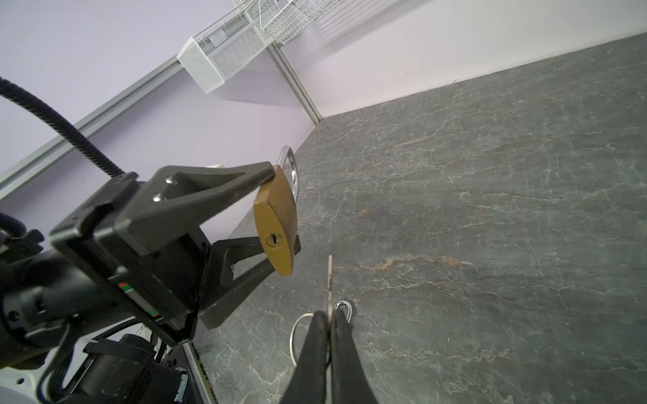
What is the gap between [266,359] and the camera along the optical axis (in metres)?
0.328

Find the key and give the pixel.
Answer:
(330,279)

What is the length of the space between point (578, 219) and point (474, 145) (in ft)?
0.558

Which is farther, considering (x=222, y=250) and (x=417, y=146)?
(x=417, y=146)

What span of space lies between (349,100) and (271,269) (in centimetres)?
69.8

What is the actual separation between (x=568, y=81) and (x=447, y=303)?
378mm

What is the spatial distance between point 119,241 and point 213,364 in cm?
37.3

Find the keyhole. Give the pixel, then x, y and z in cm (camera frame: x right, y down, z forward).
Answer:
[274,240], at (-3.3, 2.6, 14.0)

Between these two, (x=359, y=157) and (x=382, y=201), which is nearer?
(x=382, y=201)

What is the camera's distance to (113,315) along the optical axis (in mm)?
132

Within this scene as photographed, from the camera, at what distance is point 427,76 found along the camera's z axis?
1.879 ft

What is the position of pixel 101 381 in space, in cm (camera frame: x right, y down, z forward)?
(-27.6, 21.5, 27.8)

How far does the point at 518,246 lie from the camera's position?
0.802 feet

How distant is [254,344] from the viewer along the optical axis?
1.165ft

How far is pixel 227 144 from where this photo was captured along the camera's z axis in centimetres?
69.5

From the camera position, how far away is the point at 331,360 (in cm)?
7.8

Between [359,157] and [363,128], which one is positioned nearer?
[359,157]

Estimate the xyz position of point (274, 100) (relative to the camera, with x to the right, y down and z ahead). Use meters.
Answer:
(-0.184, -0.309, 0.799)

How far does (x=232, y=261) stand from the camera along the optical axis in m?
0.193
